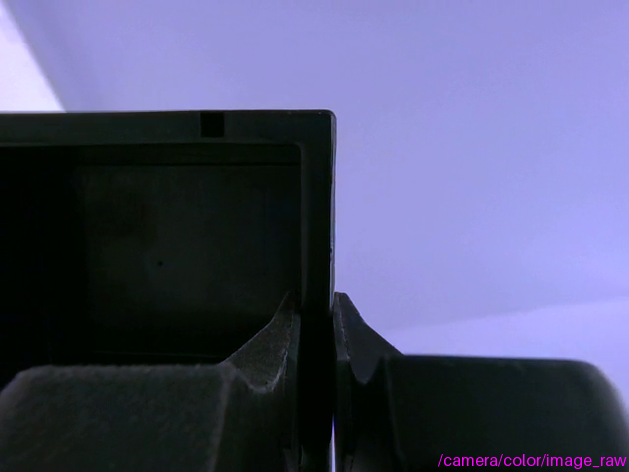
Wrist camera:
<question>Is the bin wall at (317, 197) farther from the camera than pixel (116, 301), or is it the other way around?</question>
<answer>pixel (116, 301)</answer>
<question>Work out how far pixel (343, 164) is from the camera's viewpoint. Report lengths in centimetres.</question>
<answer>42.9</answer>
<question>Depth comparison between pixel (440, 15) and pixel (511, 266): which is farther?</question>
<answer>pixel (511, 266)</answer>
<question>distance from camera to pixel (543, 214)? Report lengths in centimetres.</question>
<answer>43.5</answer>
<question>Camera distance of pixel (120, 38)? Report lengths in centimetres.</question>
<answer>39.0</answer>
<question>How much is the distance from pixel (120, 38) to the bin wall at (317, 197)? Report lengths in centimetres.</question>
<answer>39.6</answer>
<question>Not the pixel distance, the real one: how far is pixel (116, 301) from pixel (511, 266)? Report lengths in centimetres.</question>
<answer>41.8</answer>
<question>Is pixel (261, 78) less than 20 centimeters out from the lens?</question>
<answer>no</answer>
